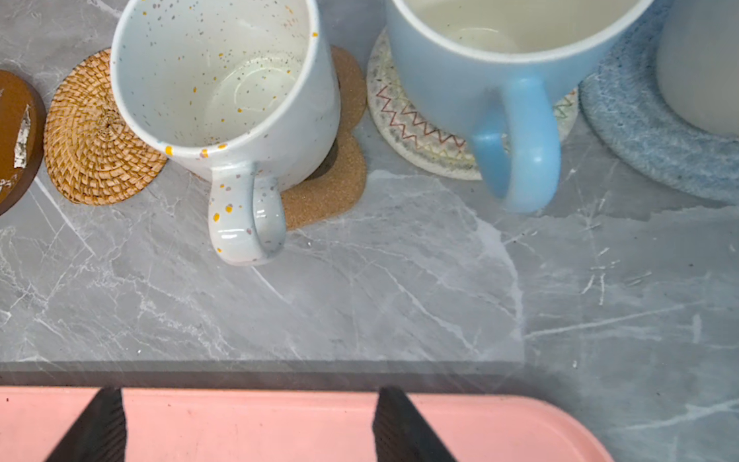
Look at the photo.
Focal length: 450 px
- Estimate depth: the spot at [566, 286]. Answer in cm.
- 24.0 cm
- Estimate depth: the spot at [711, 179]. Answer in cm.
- 23.6 cm
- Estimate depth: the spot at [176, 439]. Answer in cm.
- 23.6 cm
